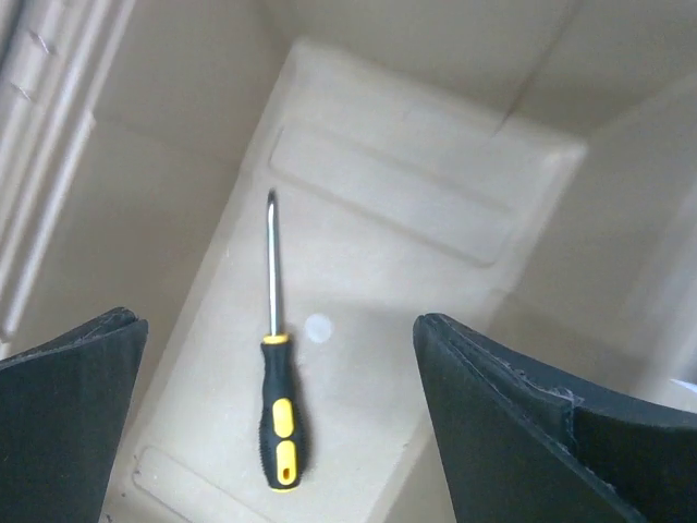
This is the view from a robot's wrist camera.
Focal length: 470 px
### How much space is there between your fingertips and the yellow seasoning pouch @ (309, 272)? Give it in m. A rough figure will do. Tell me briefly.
I can't answer that: there isn't a yellow seasoning pouch in the photo.

